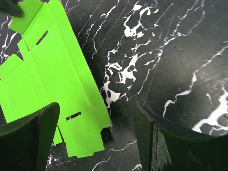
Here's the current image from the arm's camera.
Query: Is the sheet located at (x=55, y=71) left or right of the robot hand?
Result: left
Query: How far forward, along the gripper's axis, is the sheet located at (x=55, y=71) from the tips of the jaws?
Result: 3.0 in
